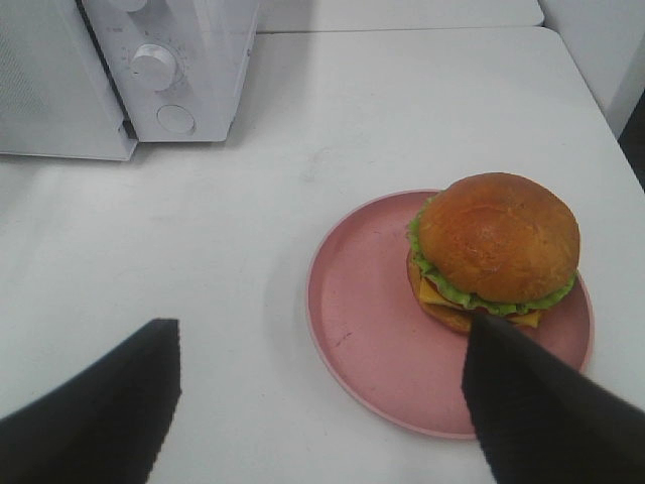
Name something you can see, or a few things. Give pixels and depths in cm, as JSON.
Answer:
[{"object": "pink plate", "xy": [373, 333], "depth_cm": 38.4}]

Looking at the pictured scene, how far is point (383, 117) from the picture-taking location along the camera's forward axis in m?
0.568

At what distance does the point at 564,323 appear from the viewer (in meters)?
0.377

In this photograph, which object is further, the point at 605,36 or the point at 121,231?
the point at 605,36

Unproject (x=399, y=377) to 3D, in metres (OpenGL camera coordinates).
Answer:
(0.055, -0.111, -0.360)

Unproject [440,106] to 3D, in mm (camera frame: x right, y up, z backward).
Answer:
(136, 133, -579)

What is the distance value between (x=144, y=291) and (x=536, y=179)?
38.0 cm

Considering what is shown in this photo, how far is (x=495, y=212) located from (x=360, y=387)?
15.3 cm

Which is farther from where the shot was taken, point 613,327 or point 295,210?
point 295,210

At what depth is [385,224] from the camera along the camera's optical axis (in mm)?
449

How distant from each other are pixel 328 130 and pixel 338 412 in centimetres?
31.1

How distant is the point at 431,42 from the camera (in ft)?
2.194

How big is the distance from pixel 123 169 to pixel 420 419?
1.248 ft

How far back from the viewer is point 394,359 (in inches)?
14.55

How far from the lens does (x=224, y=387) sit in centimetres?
36.6

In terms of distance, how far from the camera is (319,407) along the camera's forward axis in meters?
0.354

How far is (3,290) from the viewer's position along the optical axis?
17.00 inches

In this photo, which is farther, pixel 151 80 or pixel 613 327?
pixel 151 80
